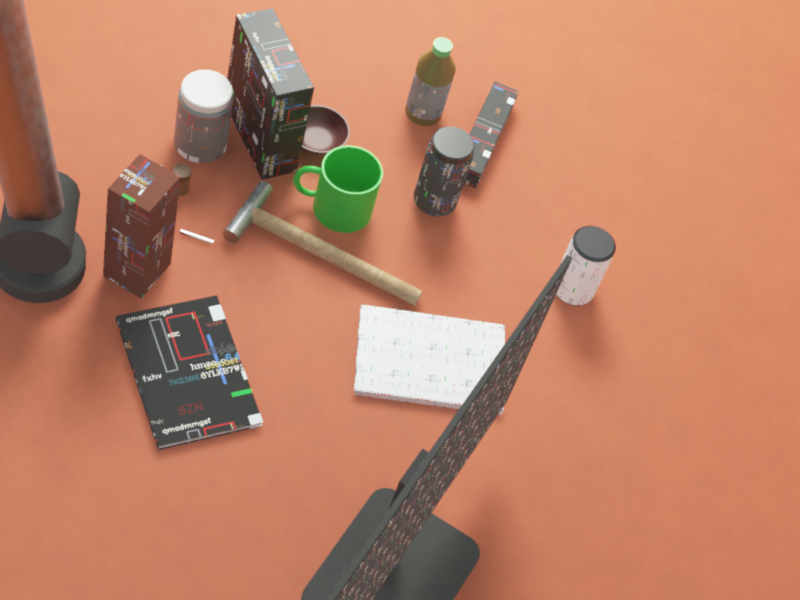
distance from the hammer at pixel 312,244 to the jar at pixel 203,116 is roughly 0.25 m
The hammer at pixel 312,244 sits 2.42 m from the camera.
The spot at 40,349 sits 2.26 m from the camera.
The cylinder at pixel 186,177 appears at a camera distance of 2.42 m.
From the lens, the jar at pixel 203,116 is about 2.40 m away.
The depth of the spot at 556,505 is 2.27 m.
